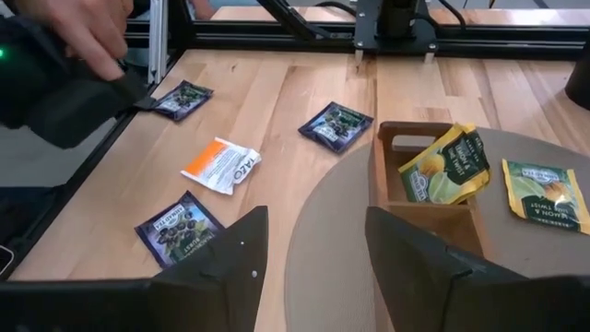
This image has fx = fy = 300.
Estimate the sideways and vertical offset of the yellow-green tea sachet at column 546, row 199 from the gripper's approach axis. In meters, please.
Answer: Move the gripper 0.235 metres right and 0.074 metres down.
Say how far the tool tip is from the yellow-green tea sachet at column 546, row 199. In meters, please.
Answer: I'd put it at 0.295 metres.
